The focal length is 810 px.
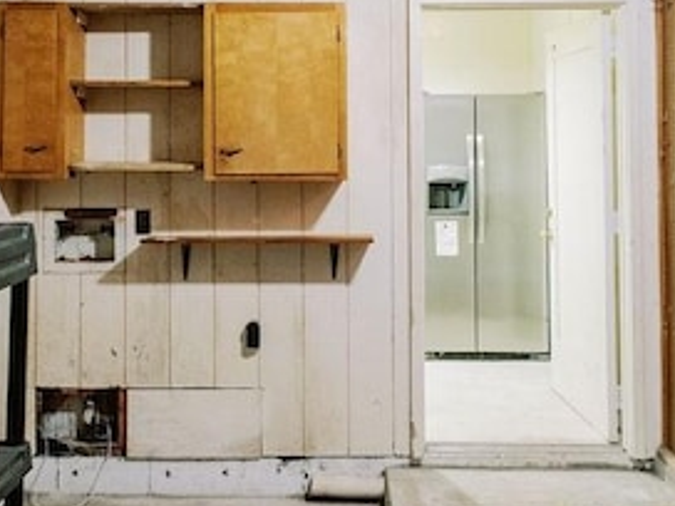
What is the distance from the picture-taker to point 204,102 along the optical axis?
343cm

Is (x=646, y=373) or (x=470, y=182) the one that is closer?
(x=646, y=373)

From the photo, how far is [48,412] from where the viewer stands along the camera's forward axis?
12.4ft

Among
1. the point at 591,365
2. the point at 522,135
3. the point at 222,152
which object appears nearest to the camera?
the point at 222,152

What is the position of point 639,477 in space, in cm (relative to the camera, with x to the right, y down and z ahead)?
(131, 97, 362)

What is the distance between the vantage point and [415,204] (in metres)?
3.67

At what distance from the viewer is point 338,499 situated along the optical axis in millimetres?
3665

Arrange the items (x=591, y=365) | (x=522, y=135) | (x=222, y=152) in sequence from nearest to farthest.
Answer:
(x=222, y=152)
(x=591, y=365)
(x=522, y=135)

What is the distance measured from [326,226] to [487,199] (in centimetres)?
239

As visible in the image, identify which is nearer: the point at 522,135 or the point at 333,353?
the point at 333,353

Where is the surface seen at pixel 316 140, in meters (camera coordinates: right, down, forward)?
(-0.09, -0.48, 3.38)

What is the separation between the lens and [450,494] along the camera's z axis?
11.2 ft

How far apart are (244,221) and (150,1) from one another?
1098mm

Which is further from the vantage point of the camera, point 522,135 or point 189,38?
point 522,135

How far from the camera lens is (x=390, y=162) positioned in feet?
12.1

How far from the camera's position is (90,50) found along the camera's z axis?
3659 millimetres

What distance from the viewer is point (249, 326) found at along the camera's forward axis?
3.71m

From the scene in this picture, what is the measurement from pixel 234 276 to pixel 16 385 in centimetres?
219

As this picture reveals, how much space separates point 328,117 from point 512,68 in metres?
3.30

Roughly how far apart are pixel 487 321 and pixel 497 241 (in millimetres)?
581

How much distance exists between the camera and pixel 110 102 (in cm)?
367

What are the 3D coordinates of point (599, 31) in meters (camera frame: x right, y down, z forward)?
(1.25, -1.07, 3.81)

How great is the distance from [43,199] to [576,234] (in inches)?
108
